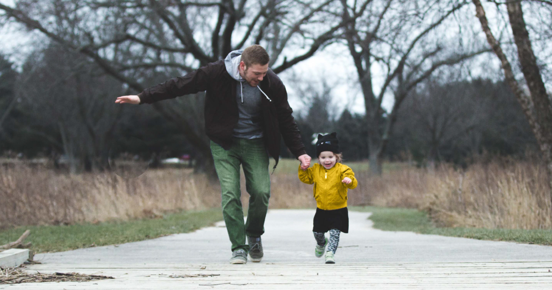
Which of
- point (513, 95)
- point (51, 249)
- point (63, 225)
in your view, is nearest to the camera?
point (51, 249)

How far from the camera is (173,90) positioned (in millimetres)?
9555

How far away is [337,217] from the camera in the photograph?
32.0ft

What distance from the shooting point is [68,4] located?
3272 cm

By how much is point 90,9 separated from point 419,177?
1144cm

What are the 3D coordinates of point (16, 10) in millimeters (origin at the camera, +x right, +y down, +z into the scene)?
(-7404, -3823, 32062)

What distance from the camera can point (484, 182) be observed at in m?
20.0

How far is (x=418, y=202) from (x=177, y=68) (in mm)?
19634

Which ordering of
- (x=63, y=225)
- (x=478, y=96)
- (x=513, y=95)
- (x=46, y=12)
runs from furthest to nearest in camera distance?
(x=478, y=96)
(x=513, y=95)
(x=46, y=12)
(x=63, y=225)

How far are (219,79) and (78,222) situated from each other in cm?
1092

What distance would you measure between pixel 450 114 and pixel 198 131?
2588 centimetres

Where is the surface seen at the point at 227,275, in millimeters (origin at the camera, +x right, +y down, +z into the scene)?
(-330, 889, 7637)

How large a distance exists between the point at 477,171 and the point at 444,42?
9.49 ft

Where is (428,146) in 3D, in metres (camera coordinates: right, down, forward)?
(9.73, 0.07, 72.00)

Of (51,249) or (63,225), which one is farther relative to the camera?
(63,225)

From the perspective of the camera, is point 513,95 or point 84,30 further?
point 513,95

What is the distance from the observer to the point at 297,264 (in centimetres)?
891

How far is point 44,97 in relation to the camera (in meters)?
62.0

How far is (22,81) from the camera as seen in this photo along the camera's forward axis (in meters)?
44.7

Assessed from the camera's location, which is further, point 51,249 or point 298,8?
point 298,8

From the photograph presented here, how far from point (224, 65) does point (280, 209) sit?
21.3m

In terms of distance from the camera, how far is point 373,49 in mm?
31687

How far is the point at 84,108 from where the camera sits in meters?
67.8
